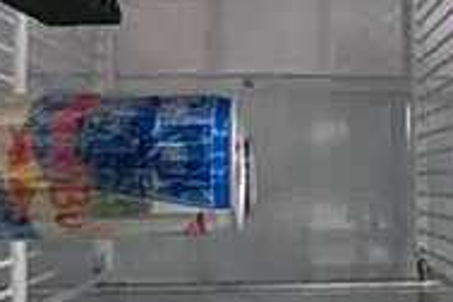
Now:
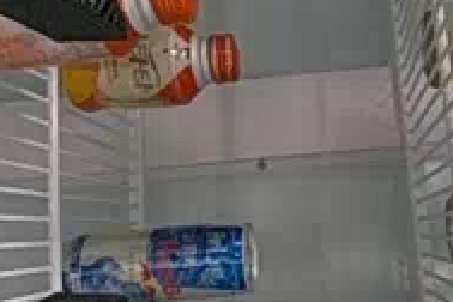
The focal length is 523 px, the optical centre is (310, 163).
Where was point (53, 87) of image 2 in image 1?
out of view
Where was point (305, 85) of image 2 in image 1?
out of view
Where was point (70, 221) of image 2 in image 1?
hidden
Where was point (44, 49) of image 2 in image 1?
out of view
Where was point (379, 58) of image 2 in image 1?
out of view
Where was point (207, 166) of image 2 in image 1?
[187, 78]
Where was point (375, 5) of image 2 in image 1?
out of view
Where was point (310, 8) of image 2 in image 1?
out of view
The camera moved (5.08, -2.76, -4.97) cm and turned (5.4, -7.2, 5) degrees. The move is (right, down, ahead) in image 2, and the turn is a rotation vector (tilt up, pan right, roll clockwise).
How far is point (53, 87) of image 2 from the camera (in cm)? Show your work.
In image 1: out of view, so can't triangulate
Depth by eye ≈ 37.5 cm
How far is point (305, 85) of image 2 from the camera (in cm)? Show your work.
In image 1: out of view, so can't triangulate
Depth by eye ≈ 53.7 cm
